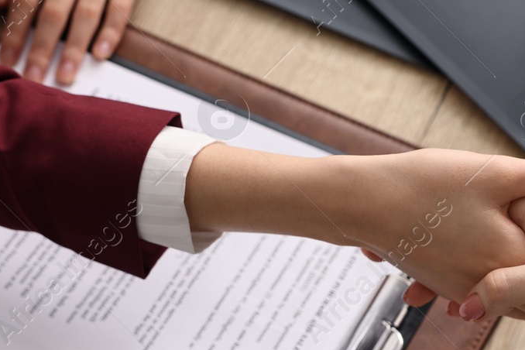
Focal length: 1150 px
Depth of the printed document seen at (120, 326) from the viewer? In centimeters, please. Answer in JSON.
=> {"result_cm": 65.1}
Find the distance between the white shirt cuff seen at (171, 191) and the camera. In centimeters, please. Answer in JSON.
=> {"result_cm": 61.9}
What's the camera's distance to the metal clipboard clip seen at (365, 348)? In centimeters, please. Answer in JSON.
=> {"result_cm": 63.3}
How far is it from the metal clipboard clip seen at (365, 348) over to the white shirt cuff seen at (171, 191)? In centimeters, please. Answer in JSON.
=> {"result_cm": 13.6}
